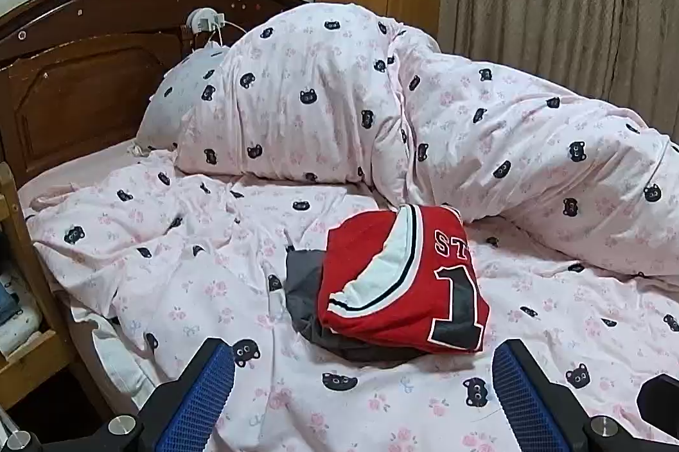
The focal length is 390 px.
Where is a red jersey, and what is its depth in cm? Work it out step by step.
Pixel: (397, 277)
Opposite edges: (324, 263), (476, 284)
Size in the image = √((476 − 324)² + (284 − 263)²) = 153 px
Actual size ≈ 17.1 cm
Distance = focal length × actual size / size in the image = 390 × 17.1 / 153 = 43.6 cm
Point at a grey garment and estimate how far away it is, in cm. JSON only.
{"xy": [301, 283], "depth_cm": 44.7}
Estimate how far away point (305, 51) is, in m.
0.683
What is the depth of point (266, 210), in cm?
68.5
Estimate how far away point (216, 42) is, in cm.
127.1
